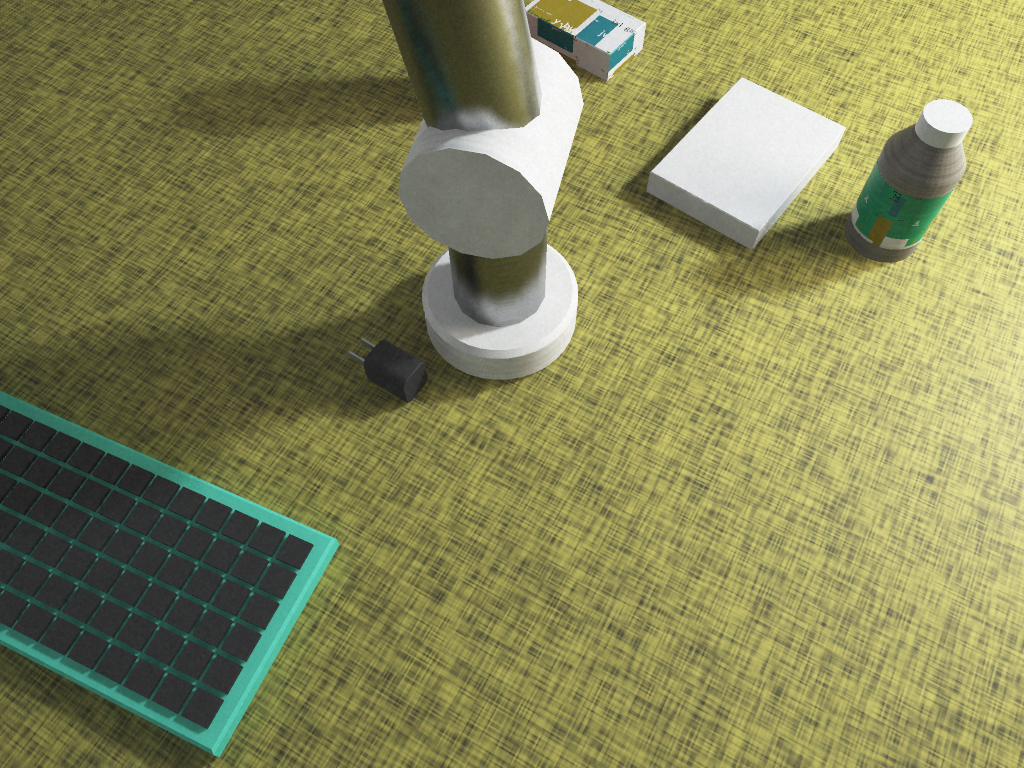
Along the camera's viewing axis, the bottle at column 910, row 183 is 55 cm out.
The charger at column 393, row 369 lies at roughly 54 cm from the camera.
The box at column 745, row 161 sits 64 cm from the camera.
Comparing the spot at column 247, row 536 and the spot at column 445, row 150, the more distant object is the spot at column 247, row 536.
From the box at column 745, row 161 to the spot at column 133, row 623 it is 52 cm.
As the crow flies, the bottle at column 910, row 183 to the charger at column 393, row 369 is 36 cm.
